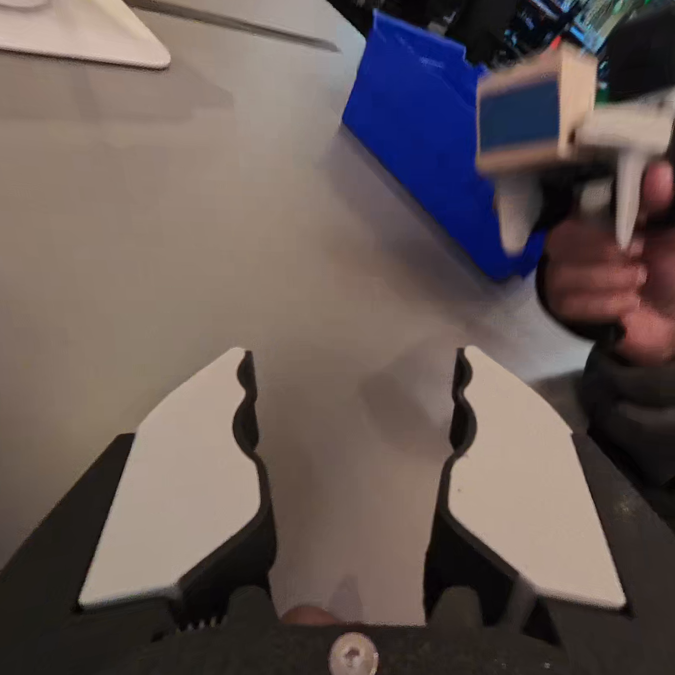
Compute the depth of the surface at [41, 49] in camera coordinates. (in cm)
approximately 31.7 centimetres
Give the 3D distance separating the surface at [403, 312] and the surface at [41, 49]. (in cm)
approximately 31.5 centimetres
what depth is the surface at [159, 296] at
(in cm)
approximately 23.7 centimetres
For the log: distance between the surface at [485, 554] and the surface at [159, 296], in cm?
approximately 22.2 centimetres
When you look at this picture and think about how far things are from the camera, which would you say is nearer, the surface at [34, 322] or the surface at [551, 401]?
the surface at [34, 322]
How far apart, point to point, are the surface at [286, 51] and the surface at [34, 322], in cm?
approximately 50.1 centimetres
